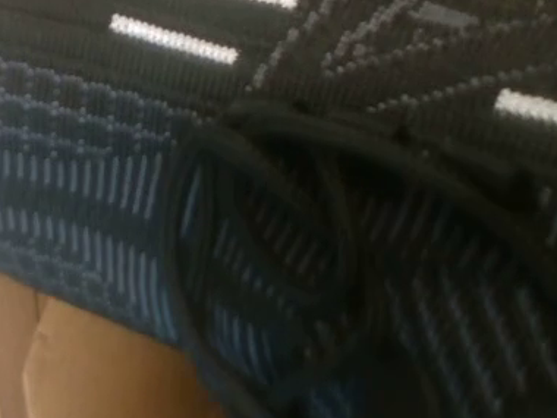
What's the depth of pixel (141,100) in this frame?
15.6 cm
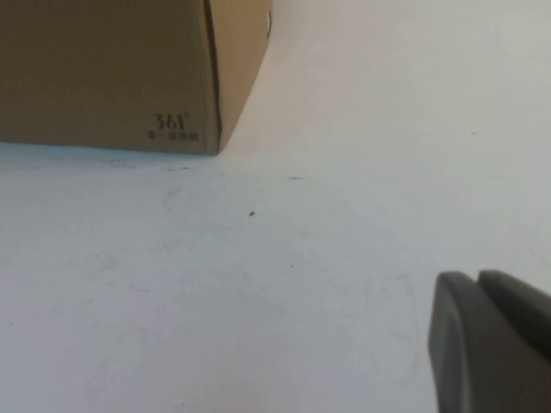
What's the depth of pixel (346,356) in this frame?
26.2 cm
